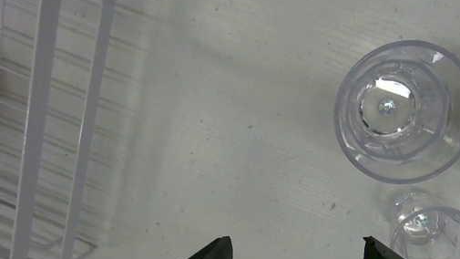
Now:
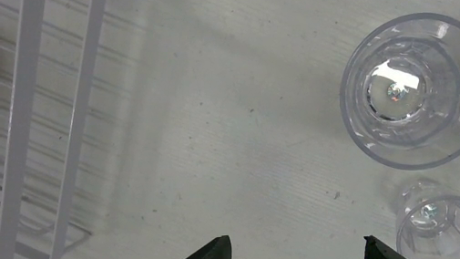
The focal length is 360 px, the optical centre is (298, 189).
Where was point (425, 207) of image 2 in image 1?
[418, 216]
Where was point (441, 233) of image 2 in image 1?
[432, 240]
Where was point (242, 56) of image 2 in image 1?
[241, 76]
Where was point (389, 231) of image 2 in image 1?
[383, 239]
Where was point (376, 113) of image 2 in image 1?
[368, 128]
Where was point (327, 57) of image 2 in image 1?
[321, 76]
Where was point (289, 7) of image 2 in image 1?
[284, 30]
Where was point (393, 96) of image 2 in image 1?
[384, 111]
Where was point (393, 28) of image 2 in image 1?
[383, 53]
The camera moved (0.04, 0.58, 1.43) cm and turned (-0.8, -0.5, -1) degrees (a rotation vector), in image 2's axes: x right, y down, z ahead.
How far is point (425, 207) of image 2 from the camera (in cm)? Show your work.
In image 1: (418, 216)
Lens distortion: small
Corrected for the turn = (418, 216) rotated by (0.8, 0.5, 1) degrees = (421, 213)
Shift in y = 213 - 207 = 6 px, too small to triangulate
Depth by eye ≈ 29.8 cm
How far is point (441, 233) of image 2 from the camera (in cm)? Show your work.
In image 1: (432, 240)
Lens distortion: small
Corrected for the turn = (432, 240) rotated by (0.8, 0.5, 1) degrees = (434, 237)
Shift in x = 434 - 441 = -7 px, too small to triangulate
Depth by eye ≈ 30.2 cm
